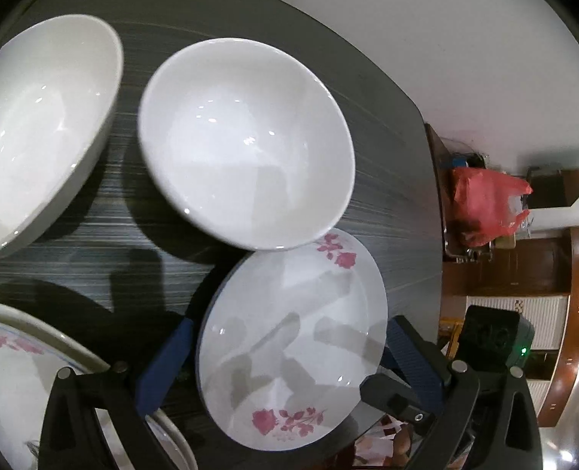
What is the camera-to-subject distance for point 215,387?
10.4cm

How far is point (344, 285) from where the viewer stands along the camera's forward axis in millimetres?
180

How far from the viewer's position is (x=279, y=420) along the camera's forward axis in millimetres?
131

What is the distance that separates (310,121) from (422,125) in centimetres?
44.8

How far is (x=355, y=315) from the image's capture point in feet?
0.61

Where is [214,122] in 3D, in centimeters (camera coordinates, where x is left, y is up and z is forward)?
(4.3, 6.4, 11.8)

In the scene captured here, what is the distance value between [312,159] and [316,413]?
0.622 ft

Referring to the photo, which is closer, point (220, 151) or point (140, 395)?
point (140, 395)

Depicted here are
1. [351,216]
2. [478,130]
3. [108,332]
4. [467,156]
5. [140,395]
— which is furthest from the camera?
[467,156]

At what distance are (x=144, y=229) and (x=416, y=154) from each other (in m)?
0.42

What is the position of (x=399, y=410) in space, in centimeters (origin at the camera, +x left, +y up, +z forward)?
(-9.7, -15.2, 14.6)

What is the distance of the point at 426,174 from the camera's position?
1.270 ft

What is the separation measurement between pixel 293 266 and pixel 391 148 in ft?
0.81

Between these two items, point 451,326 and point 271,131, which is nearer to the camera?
point 271,131

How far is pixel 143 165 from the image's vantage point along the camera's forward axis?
0.369 feet

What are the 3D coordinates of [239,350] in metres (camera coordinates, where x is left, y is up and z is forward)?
(0.030, -0.069, 0.127)

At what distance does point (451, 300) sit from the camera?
8.997ft

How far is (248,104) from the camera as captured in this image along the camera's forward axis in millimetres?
125

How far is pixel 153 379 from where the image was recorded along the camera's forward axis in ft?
0.20

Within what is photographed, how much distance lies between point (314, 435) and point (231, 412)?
0.262ft

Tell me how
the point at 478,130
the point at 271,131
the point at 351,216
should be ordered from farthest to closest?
the point at 478,130 → the point at 351,216 → the point at 271,131

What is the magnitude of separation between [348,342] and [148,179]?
0.20 meters

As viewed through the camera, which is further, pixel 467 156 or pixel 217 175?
pixel 467 156
